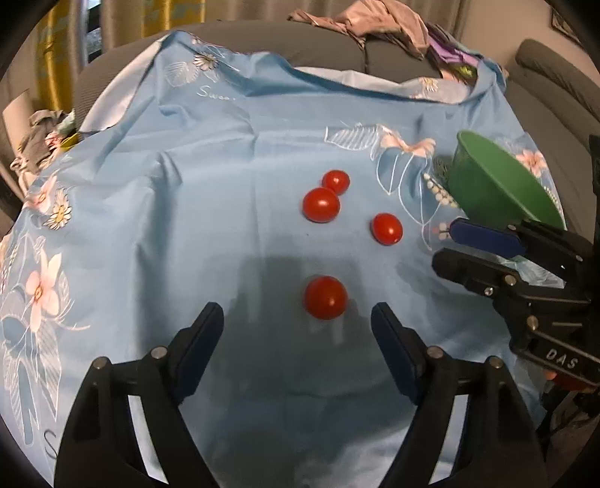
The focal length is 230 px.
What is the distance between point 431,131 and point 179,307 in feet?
1.585

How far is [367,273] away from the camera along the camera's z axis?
0.569 ft

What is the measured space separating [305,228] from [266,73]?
400 millimetres

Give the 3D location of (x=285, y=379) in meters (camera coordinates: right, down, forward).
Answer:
(-0.009, 0.079, 0.119)

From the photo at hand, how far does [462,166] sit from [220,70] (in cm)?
47.0

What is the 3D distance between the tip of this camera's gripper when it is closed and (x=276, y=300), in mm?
28

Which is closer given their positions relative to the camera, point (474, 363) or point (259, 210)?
point (474, 363)

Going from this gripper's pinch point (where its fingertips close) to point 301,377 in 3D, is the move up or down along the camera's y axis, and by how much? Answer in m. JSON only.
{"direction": "down", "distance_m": 0.044}

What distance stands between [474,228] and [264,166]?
21.1cm

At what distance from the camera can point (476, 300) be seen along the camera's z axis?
0.159 m

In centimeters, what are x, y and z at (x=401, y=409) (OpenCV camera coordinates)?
(6.2, 10.1, 10.6)

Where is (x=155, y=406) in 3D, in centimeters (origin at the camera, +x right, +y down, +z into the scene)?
(-4.2, 4.6, 4.4)

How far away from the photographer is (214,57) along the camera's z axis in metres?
0.317

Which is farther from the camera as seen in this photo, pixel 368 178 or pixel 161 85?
pixel 161 85

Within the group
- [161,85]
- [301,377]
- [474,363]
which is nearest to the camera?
[474,363]

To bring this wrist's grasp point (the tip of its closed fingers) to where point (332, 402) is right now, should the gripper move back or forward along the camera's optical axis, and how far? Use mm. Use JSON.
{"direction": "back", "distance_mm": 20}

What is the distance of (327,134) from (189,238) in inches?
7.73

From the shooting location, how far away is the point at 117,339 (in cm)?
11.3

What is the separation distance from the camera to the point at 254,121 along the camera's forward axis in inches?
11.89

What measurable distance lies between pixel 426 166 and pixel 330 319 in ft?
0.675

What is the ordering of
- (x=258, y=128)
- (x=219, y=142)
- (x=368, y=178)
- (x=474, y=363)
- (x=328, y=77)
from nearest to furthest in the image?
1. (x=474, y=363)
2. (x=219, y=142)
3. (x=368, y=178)
4. (x=258, y=128)
5. (x=328, y=77)

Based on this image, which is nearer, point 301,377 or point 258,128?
point 301,377

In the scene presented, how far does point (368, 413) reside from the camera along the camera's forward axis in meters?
0.105

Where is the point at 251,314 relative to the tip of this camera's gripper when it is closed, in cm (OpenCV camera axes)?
(-3.2, 1.1, 1.4)

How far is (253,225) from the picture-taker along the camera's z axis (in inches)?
7.58

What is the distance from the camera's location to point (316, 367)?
0.413 feet

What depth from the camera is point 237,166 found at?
9.26 inches
